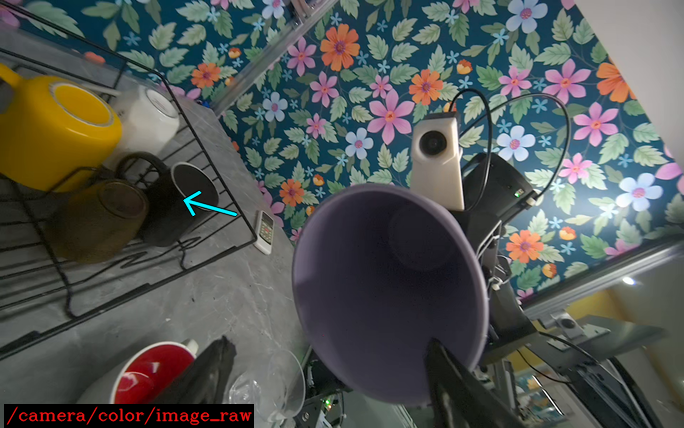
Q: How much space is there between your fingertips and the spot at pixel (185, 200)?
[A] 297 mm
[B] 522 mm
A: [A] 297 mm
